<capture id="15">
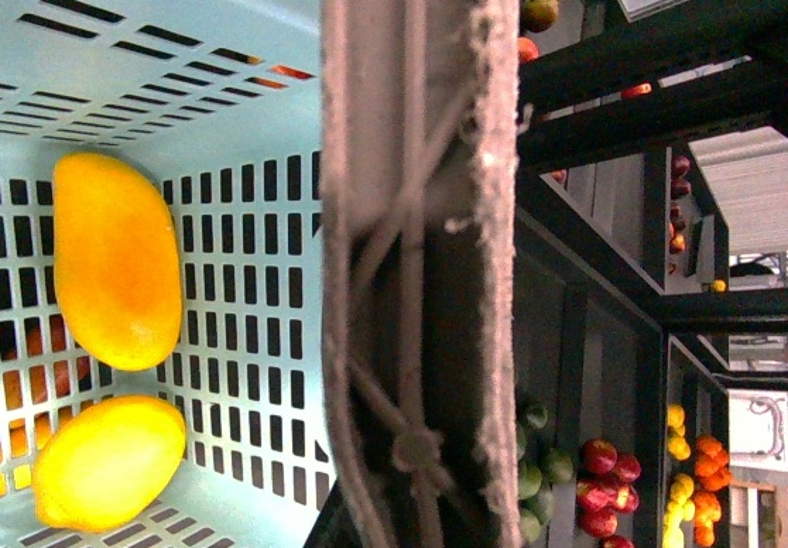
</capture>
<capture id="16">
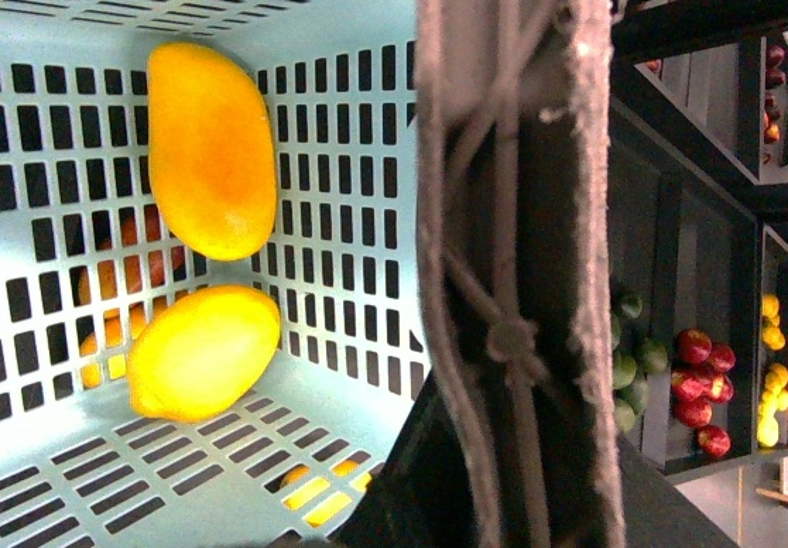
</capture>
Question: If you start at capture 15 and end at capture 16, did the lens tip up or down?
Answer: Down

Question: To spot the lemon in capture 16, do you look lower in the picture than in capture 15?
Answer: No

